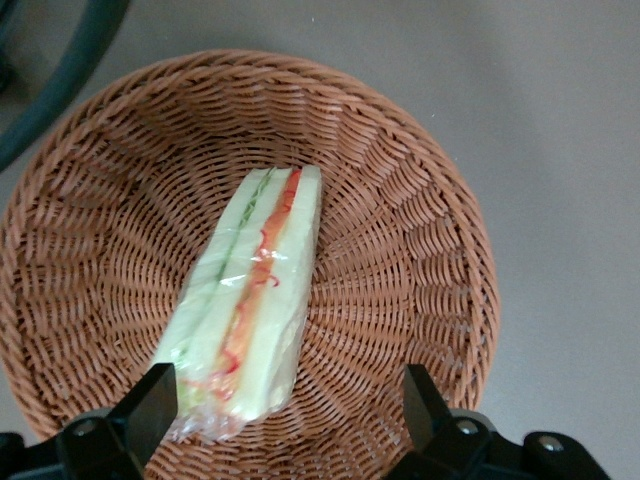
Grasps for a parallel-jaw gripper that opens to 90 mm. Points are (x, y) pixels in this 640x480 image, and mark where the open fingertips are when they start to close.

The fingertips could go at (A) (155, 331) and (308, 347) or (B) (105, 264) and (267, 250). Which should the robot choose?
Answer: A

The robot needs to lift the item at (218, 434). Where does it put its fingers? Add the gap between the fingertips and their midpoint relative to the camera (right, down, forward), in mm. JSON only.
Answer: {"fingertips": [[146, 328], [320, 319]], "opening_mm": 80, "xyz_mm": [-41, 36, 175]}

